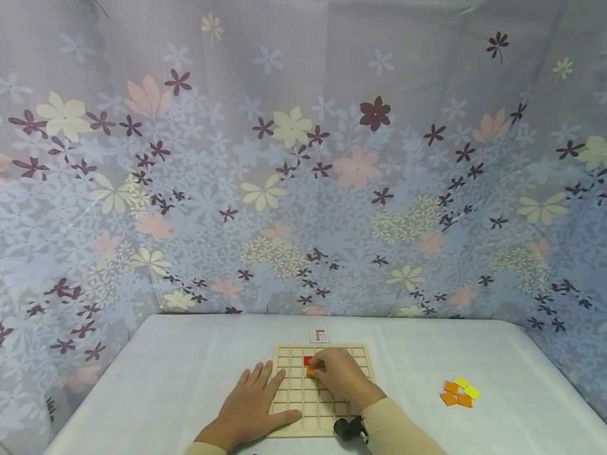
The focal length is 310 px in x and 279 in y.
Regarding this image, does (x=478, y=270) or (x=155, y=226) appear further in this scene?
(x=478, y=270)

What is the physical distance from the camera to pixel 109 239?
24.37 inches

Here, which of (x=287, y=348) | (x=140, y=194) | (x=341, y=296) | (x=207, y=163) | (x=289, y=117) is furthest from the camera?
(x=341, y=296)

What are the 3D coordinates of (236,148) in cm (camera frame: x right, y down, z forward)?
(-12.7, -16.8, 59.0)

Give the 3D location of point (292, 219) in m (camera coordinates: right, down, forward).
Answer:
(-0.023, -0.019, 0.664)

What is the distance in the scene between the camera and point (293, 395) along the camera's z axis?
622 millimetres

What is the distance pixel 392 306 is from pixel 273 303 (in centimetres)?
32.7

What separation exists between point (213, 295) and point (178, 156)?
0.423 meters

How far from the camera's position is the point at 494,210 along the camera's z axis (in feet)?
2.304

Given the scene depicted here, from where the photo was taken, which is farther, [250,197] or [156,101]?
[250,197]

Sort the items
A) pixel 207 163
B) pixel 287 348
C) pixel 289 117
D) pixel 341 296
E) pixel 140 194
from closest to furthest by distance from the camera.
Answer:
pixel 289 117, pixel 207 163, pixel 140 194, pixel 287 348, pixel 341 296

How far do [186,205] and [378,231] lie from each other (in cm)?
41.6

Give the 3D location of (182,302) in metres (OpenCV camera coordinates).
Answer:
(-0.327, 0.227, 0.850)

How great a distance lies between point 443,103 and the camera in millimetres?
536

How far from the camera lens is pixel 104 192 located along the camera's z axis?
58.3cm

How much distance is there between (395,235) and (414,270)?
0.440 feet

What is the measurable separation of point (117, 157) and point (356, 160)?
442 millimetres

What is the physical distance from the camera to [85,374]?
64.6 cm

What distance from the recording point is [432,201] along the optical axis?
0.641 metres

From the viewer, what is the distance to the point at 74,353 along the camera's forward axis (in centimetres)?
62.6

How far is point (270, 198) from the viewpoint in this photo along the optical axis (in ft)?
2.114

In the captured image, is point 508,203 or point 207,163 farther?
point 508,203

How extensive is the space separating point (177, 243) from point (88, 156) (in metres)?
0.263
